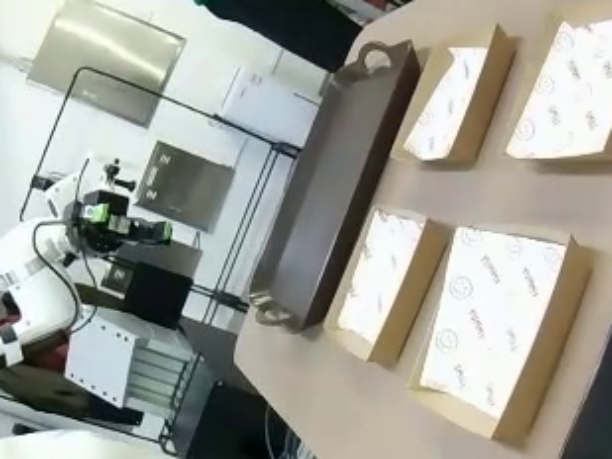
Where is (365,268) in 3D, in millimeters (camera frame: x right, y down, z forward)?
(62, 40, 752)

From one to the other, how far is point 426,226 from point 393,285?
0.08 m

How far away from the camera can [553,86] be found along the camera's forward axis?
0.56m

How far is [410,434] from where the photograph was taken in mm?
583

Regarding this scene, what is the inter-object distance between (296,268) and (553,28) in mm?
537

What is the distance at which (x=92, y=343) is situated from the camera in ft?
6.75

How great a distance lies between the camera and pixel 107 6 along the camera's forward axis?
425.6cm

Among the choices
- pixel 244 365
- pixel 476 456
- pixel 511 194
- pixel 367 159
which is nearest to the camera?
pixel 476 456

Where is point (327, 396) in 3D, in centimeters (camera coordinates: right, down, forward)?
(2.4, 17.9, 75.5)

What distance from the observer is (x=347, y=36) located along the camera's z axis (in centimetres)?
292.3

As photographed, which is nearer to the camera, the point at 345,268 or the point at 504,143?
the point at 504,143

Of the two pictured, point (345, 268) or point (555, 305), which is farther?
point (345, 268)

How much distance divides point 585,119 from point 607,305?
156 millimetres

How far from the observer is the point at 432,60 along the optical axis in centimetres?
78.9

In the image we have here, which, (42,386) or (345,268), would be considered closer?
(345,268)

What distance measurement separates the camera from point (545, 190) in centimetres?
54.0

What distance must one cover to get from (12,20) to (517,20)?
13.463 ft

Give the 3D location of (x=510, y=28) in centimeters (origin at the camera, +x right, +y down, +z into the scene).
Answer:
(20.4, -20.7, 69.0)

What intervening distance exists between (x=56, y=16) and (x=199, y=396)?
10.534ft

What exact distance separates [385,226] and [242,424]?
113.3 cm

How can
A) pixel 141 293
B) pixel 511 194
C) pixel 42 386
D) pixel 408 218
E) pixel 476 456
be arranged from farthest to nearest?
pixel 42 386 → pixel 141 293 → pixel 408 218 → pixel 511 194 → pixel 476 456

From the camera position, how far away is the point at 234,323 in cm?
429.8

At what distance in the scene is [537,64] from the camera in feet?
1.91
